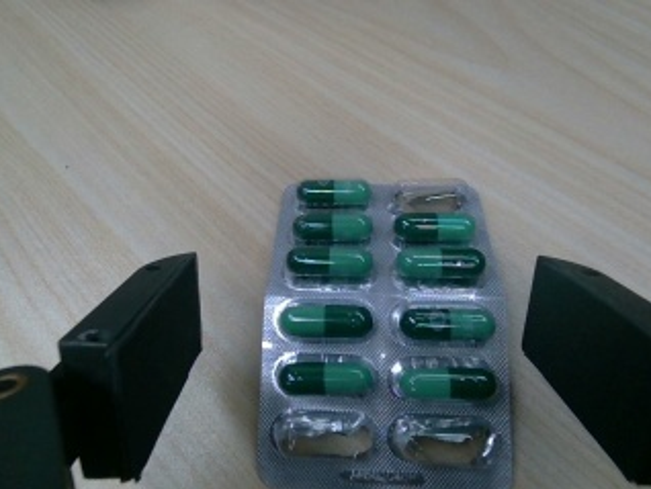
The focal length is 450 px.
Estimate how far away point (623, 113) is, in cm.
14.0
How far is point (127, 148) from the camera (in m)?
0.14
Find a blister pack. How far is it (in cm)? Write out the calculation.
Position in the image: (383, 397)
Opposite edges: (263, 335), (508, 335)
Size in the image = 508 - 263 = 245 px
True size ~ 5.8 cm
Depth = focal length * true size / size in the image = 450 * 5.8 / 245 = 10.7 cm
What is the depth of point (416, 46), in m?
0.16
